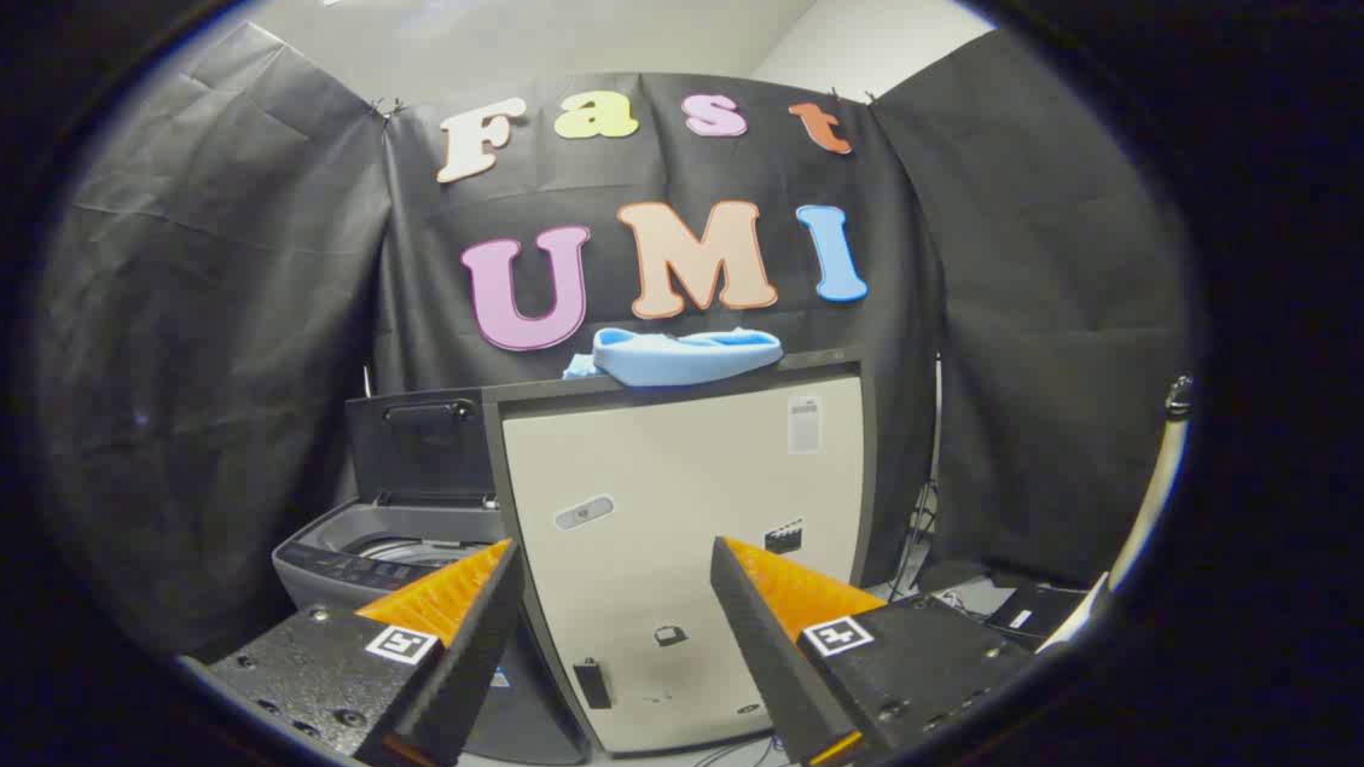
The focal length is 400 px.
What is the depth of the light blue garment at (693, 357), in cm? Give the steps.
True span ≈ 16.2 cm
Endpoints: (592, 357), (779, 357)
Apparent span = 779 - 592 = 187 px
Distance from the camera = focal length * true span / apparent span = 400 * 16.2 / 187 = 34.7 cm
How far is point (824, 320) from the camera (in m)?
0.817
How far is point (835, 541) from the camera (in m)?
0.343
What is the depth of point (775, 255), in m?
0.811
